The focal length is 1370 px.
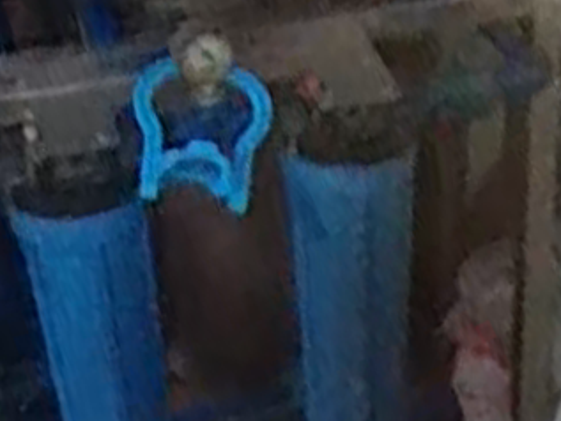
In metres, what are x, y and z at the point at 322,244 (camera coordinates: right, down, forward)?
(0.044, 0.035, 1.408)

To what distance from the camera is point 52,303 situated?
1422 millimetres

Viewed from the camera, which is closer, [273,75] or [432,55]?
[273,75]

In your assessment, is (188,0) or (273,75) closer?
(273,75)

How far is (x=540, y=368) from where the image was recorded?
1700 mm

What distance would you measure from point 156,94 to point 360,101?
7.91 inches

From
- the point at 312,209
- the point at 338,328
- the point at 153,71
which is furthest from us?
the point at 338,328

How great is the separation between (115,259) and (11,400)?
1182mm

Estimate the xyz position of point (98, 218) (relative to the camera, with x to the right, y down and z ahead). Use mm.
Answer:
(-161, 7, 1222)

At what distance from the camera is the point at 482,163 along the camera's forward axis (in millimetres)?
1737

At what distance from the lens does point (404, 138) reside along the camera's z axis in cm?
128.6

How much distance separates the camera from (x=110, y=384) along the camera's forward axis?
1.583 m

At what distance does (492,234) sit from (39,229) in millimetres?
771

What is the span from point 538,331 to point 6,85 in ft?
2.474

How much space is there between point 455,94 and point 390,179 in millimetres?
122

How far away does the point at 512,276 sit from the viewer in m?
1.689

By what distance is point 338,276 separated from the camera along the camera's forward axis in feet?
4.768

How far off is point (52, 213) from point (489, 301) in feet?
2.311

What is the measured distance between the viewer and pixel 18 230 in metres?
1.276

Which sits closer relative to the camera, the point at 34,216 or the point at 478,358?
the point at 34,216

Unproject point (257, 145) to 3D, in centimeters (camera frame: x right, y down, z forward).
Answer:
(-2.1, -5.9, 125.8)

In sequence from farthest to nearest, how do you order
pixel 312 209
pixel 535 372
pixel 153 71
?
1. pixel 535 372
2. pixel 312 209
3. pixel 153 71

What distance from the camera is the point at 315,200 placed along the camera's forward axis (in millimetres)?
1340
